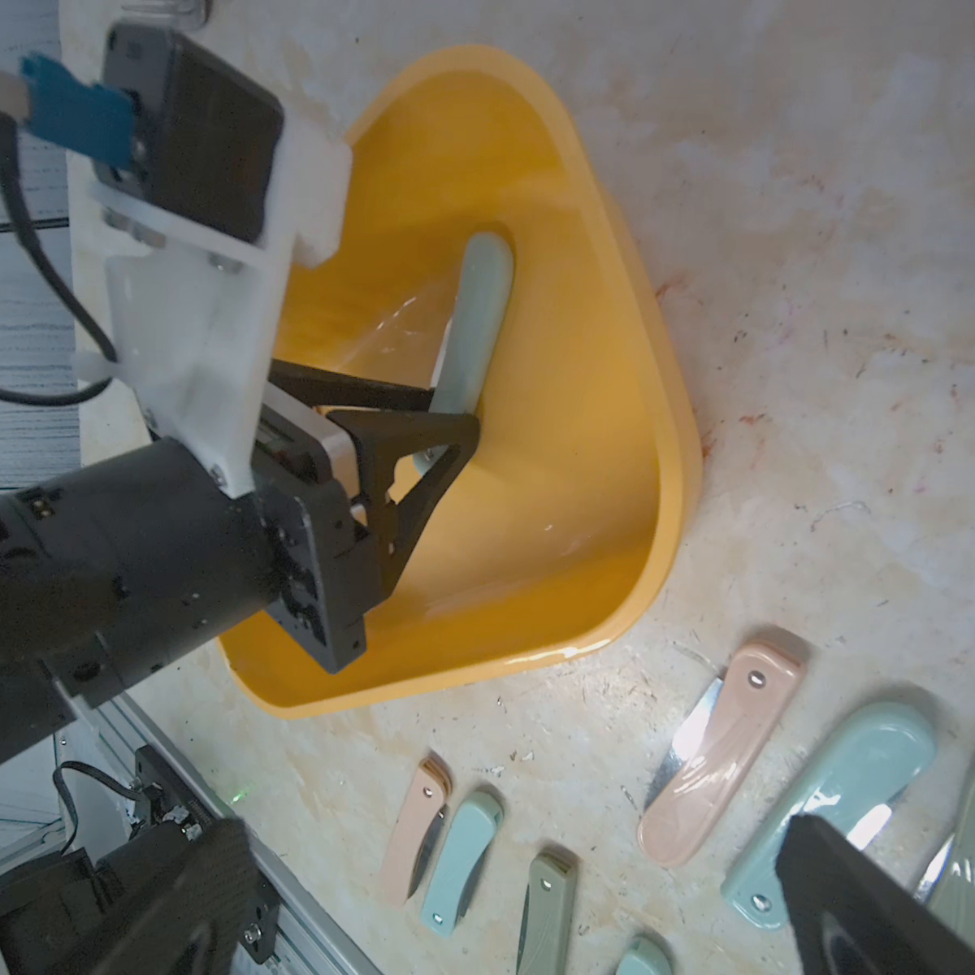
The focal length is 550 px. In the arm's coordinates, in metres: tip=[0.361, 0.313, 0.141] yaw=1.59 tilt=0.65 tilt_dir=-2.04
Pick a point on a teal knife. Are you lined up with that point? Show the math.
Teal knife: at (848, 786)
Spot straight below the gripper: (717, 612)
Gap right in the picture ~ 0.045 m
Gap up in the picture ~ -0.043 m
Picture right, in the arm's axes = (cos(yaw), sin(yaw)) = (cos(1.59), sin(1.59)) = (-0.019, 1.000)
Picture up, in the arm's axes = (-sin(yaw), cos(yaw)) = (-1.000, -0.019)
Move = gap right * picture right + gap up * picture up = 0.045 * (-0.019, 1.000) + (-0.043) * (-1.000, -0.019) = (0.042, 0.046) m
New position = tip + move = (0.361, 0.313) + (0.042, 0.046) = (0.403, 0.359) m
Length of the move = sqrt(0.042**2 + 0.046**2) = 0.062 m
Lined up (within 0.02 m)? 0.062 >= 0.02, so no
